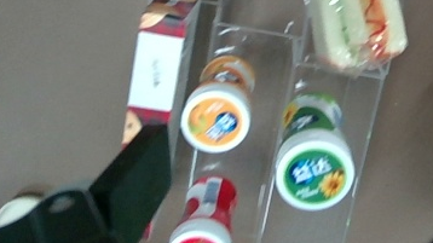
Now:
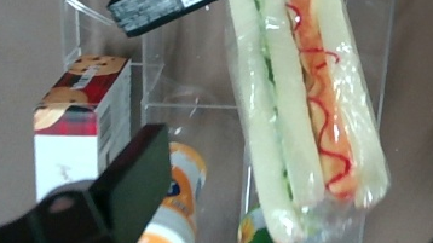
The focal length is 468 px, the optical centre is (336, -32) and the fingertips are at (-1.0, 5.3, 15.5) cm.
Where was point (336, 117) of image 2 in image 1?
[377, 1]
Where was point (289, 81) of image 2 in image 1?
out of view
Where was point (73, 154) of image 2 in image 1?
[164, 50]
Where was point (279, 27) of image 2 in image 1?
out of view
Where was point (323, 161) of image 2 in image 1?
[367, 25]
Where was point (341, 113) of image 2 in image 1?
out of view
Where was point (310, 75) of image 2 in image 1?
out of view
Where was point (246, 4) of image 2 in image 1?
out of view
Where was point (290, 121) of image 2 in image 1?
[349, 0]
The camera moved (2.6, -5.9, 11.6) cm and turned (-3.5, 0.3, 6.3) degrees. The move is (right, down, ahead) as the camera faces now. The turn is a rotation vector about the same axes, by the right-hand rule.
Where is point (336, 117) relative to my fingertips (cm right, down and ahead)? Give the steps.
Match in image 1: (377, 1)
Lens distortion: small
With the camera's turn undone = (377, 1) rotated by (3.5, -0.3, -6.3) degrees = (376, -32)
Shift in y = -32 − 117 = -149 px
Pixels from centre = -32 − (-32) = 0 px
Depth = (focal length × move down − pixels from centre × move ahead) / shift = (468 × (-5.9) − 0 × 11.6) / (-149) = (-2761.2 − 0) / (-149) = -2761.2 / (-149) = 18.5 cm
Right of the camera = (x − centre x) × depth / focal length = (336 − 336) × 18.5 / 468 = 0.0 cm
Down from the camera = (y − centre y) × depth / focal length = (117 − (-32)) × 18.5 / 468 = 5.9 cm
Offset = (right, down, depth) − fingertips = (0.0, 5.9, 18.5) − (-1.0, 5.3, 15.5) = (1.0, 0.6, 3.0) cm
Between the fingers? no
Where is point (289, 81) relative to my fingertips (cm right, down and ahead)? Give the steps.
Match in image 1: out of view, so can't triangulate
Estimated depth ≈ 19.7 cm
Right of the camera = (x − centre x) × depth / focal length = (289 − 336) × 19.7 / 468 = -2.0 cm
Down from the camera = (y − centre y) × depth / focal length = (81 − (-32)) × 19.7 / 468 = 4.8 cm
Offset = (right, down, depth) − fingertips = (-2.0, 4.8, 19.7) − (-1.0, 5.3, 15.5) = (-1.0, -0.5, 4.2) cm
Between the fingers? no
